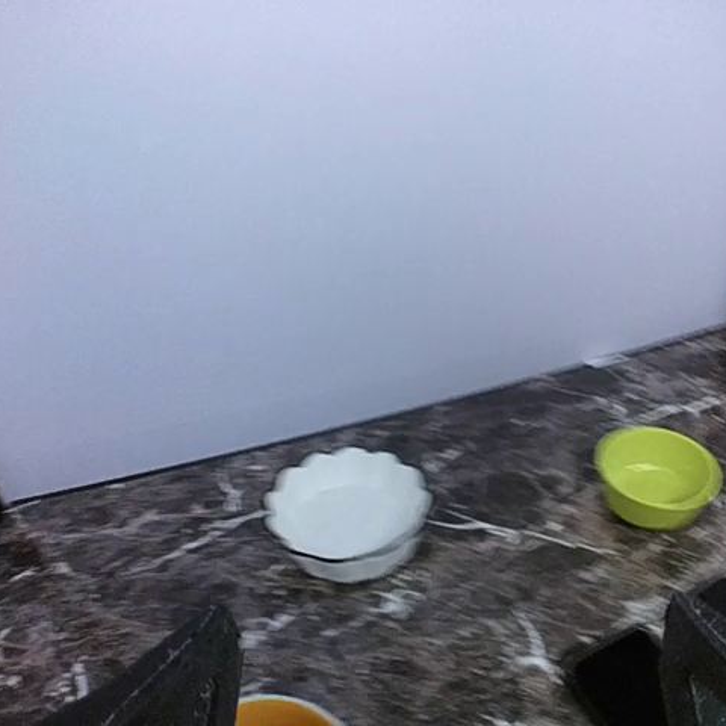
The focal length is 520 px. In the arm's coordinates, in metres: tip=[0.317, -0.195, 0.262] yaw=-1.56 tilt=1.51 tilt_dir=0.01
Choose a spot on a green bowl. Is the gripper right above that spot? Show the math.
Green bowl: pixel (661, 477)
Spot straight below the gripper: below the image
Gap right in the image ≈ 0.212 m
Gap up in the image ≈ 0.312 m
Image right, in the arm's axes = (cos(yaw), sin(yaw)) = (cos(-1.56), sin(-1.56)) = (0.011, -1.000)
Image up, in the arm's axes = (-sin(yaw), cos(yaw)) = (1.000, 0.011)
Move = gap right × image right + gap up × image up = 0.212 × (0.011, -1.000) + 0.312 × (1.000, 0.011) = (0.314, -0.209) m
New position = tip + move = (0.317, -0.195) + (0.314, -0.209) = (0.631, -0.404) m
Length of the move = √(0.314² + (-0.209)²) = 0.377 m
Lined up (within 0.02 m)? 0.377 ≥ 0.02, so no
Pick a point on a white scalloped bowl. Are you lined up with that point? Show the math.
White scalloped bowl: pixel (350, 510)
Spot straight below the gripper: below the image
Gap right in the image ≈ -0.088 m
Gap up in the image ≈ 0.287 m
Image right, in the arm's axes = (cos(yaw), sin(yaw)) = (cos(-1.56), sin(-1.56)) = (0.011, -1.000)
Image up, in the arm's axes = (-sin(yaw), cos(yaw)) = (1.000, 0.011)
Move = gap right × image right + gap up × image up = -0.088 × (0.011, -1.000) + 0.287 × (1.000, 0.011) = (0.286, 0.091) m
New position = tip + move = (0.317, -0.195) + (0.286, 0.091) = (0.603, -0.104) m
Length of the move = √(0.286² + 0.091²) = 0.300 m
Lined up (within 0.02 m)? 0.300 ≥ 0.02, so no
